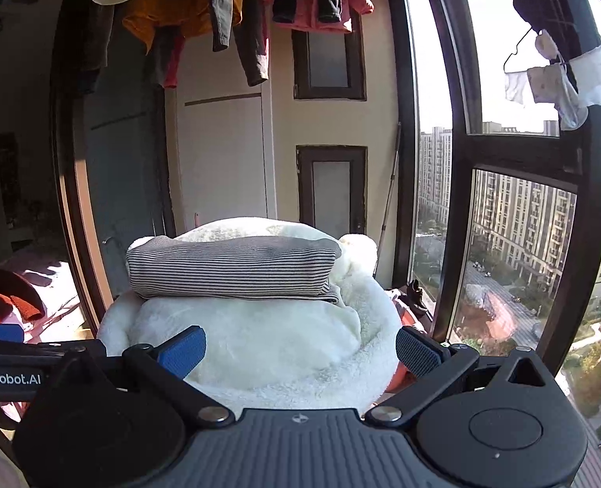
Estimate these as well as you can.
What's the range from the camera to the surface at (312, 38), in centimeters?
Its depth is about 151.6 cm.
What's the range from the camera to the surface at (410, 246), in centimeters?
Its depth is about 183.0 cm.
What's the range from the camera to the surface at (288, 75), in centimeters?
Its depth is about 159.3 cm.
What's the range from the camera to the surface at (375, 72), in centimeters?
Its depth is about 155.8 cm.
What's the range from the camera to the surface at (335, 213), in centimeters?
Its depth is about 188.8 cm.
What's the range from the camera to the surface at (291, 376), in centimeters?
Its depth is about 27.4 cm.
